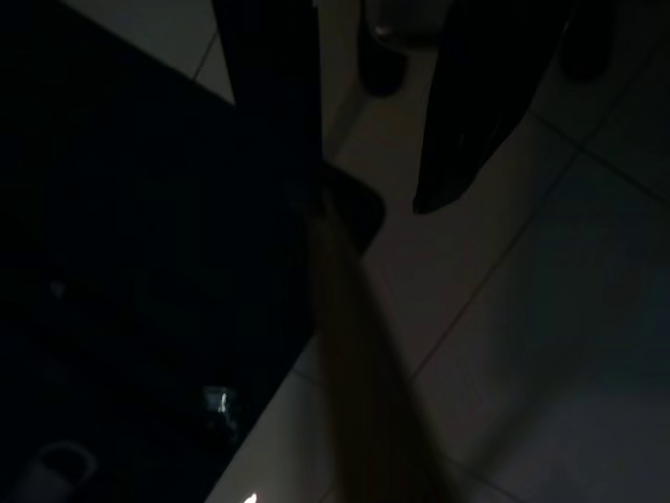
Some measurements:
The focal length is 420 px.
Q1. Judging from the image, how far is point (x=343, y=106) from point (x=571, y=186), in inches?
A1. That's roughly 15.8in.

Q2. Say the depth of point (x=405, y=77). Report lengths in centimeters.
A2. Looks like 67.2cm.

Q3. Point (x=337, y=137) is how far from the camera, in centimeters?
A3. Its depth is about 69.7cm.

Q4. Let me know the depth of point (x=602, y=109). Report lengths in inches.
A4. I'd estimate 26.1in.

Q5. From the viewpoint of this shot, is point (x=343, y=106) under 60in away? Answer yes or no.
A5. Yes.

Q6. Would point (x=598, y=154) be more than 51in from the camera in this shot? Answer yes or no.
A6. No.

